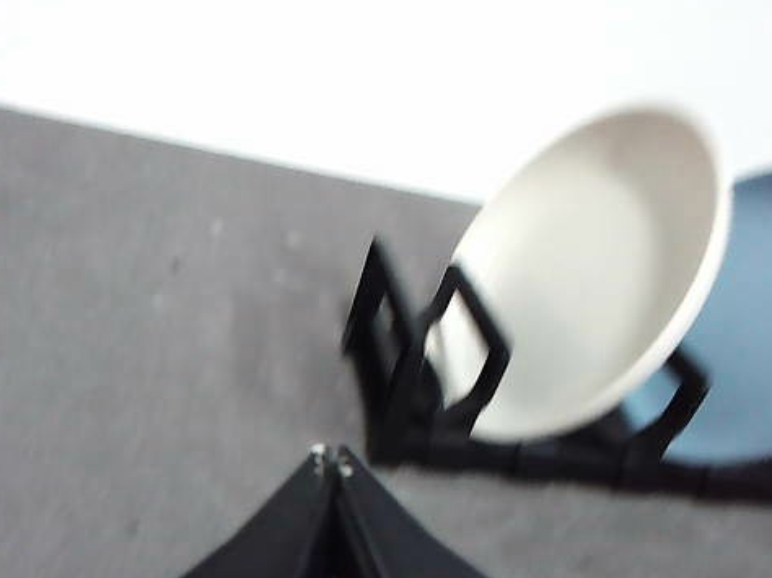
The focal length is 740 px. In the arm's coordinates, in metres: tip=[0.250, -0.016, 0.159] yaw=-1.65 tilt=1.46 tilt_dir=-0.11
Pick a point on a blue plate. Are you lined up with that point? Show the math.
Blue plate: at (763, 337)
Spot straight below the gripper: below the image
Gap right in the image ~ 0.276 m
Gap up in the image ~ 0.280 m
Image right, in the arm's axes = (cos(yaw), sin(yaw)) = (cos(-1.65), sin(-1.65)) = (-0.079, -0.997)
Image up, in the arm's axes = (-sin(yaw), cos(yaw)) = (0.997, -0.079)
Move = gap right * image right + gap up * image up = 0.276 * (-0.079, -0.997) + 0.280 * (0.997, -0.079) = (0.257, -0.297) m
Goal = tip + move = (0.250, -0.016) + (0.257, -0.297) = (0.507, -0.313) m
Distance to move = sqrt(0.257**2 + (-0.297)**2) = 0.393 m
Lined up (within 0.02 m)? 0.393 >= 0.02, so no
